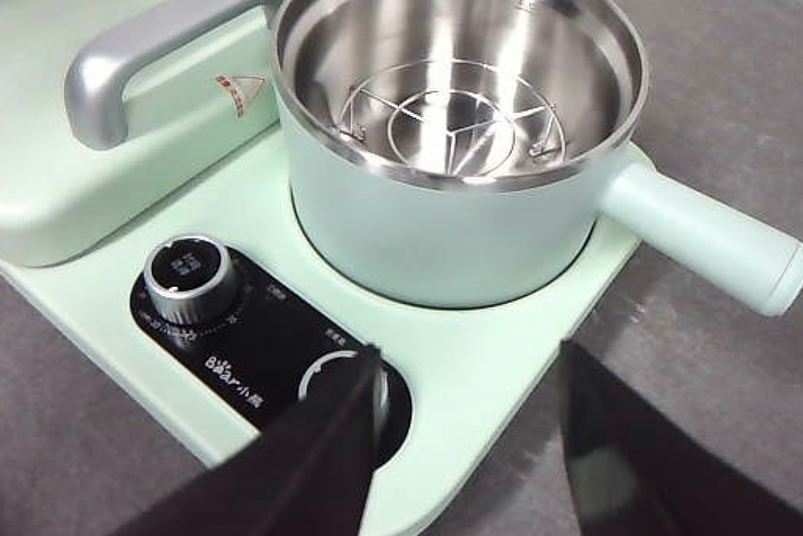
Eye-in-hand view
To center on the side handle seen at 130,46, the arm must translate left.
Moving straight along its axis, the tool tip reaches the level of the lid seen at 39,195 after 163 millimeters.
Viewed through the wrist-mounted camera, the side handle seen at 130,46 is displaced vertically from the gripper's boresight by 25 millimeters up.
Measured against the claw, the lid seen at 39,195 lies left.
